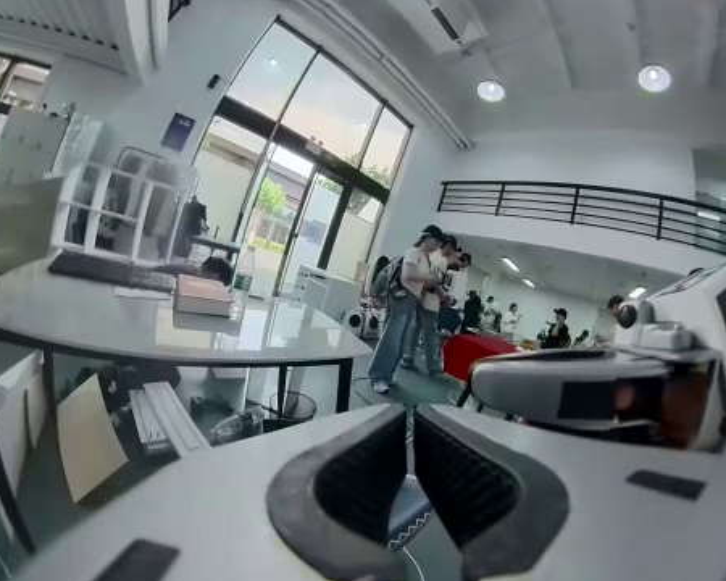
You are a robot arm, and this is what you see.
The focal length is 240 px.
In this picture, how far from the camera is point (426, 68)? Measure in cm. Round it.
about 384 cm

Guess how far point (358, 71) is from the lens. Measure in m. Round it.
about 3.69 m

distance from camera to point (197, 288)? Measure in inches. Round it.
about 31 in

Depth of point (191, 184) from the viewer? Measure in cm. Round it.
about 266 cm

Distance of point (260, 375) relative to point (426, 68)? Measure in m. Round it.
about 5.94 m

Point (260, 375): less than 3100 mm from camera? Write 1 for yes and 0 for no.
1

